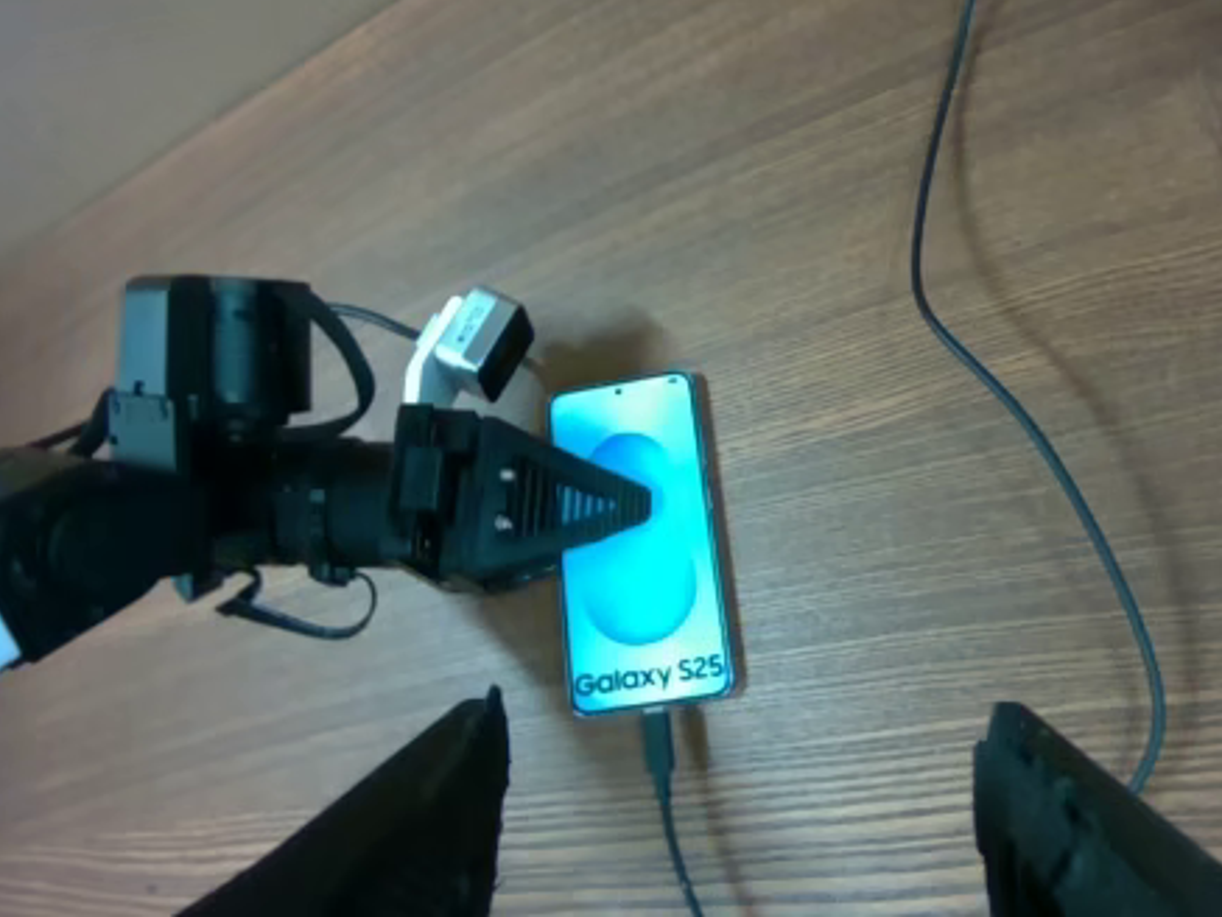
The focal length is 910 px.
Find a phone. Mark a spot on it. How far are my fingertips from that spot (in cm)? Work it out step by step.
Where the fingertips would meet: pixel (741, 744), depth: about 9.5 cm
Phone: pixel (644, 594), depth: about 39.0 cm
Forward = object depth - fingertip depth = 39.0 - 9.5 = 29.5 cm
Right of the fingertips: about -4.2 cm
Down from the fingertips: about 4.4 cm
Distance = sqrt(forward^2 + right^2 + down^2) = sqrt(29.5^2 + (-4.2)^2 + 4.4^2) = 30.1 cm
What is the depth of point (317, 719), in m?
0.489
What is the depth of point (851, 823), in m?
0.342
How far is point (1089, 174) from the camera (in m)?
0.355
